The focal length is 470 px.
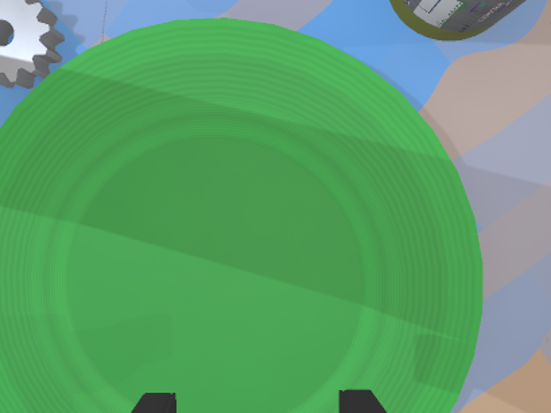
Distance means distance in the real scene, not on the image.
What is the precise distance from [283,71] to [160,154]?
0.246ft

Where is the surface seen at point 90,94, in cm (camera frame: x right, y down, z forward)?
(-9.3, -5.6, 23.3)

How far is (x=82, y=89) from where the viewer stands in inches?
9.14

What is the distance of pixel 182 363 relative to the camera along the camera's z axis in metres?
0.246

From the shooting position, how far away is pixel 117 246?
0.801ft

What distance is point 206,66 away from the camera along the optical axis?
0.232 m

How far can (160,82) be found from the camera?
0.233 metres

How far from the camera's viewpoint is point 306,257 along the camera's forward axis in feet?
0.797

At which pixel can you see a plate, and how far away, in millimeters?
(217, 267), 244 millimeters

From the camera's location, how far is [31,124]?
0.233 meters

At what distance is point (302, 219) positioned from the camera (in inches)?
9.54

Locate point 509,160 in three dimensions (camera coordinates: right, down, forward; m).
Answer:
(0.119, -0.023, 0.244)
